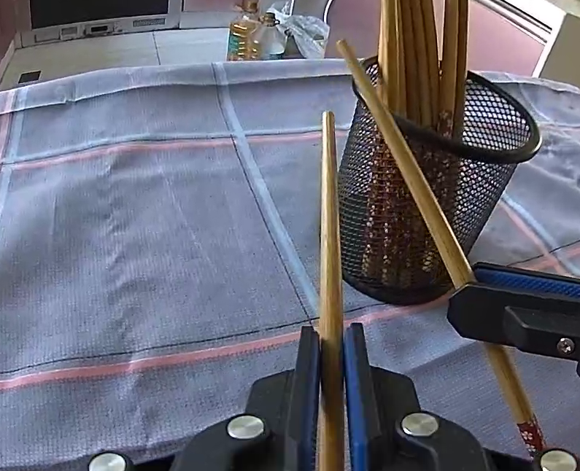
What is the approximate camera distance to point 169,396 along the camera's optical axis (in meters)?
0.170

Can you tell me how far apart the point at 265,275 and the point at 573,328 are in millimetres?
148

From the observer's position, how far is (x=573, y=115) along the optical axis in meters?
0.436

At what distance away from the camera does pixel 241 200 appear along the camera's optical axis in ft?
0.845

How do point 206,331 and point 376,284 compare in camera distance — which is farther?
point 376,284

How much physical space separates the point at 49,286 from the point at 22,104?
173 mm

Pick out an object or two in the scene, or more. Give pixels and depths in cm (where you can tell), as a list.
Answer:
- tablecloth [68, 227]: 22.1 cm
- black mesh holder [475, 188]

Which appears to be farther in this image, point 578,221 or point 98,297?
point 578,221

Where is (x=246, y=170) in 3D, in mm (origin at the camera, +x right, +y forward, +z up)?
(-27, 277, 40)

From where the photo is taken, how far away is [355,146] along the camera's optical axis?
0.639ft

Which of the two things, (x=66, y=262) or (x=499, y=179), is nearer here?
(x=499, y=179)

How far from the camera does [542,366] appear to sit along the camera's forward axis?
0.199 metres

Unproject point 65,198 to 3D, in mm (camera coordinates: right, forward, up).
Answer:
(-129, 234, 20)

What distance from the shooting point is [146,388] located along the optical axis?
171 millimetres

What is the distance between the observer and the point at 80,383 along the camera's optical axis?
0.542ft

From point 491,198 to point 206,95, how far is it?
0.227 meters

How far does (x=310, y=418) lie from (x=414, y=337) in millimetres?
135

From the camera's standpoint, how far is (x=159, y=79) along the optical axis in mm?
321
